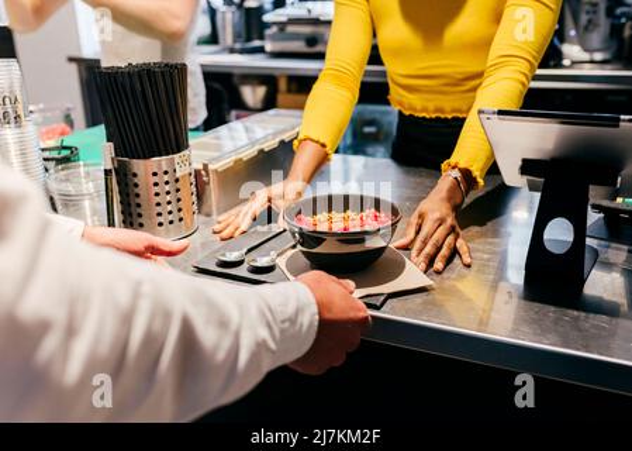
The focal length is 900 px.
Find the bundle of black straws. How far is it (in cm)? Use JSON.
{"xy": [145, 109], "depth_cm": 124.5}
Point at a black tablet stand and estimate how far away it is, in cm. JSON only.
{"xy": [569, 207], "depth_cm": 114.5}
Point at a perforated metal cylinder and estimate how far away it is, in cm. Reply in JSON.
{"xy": [158, 195], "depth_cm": 127.9}
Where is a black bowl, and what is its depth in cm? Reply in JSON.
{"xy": [342, 241], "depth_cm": 114.1}
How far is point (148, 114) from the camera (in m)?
1.25
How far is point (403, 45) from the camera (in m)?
1.59
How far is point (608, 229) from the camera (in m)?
1.30
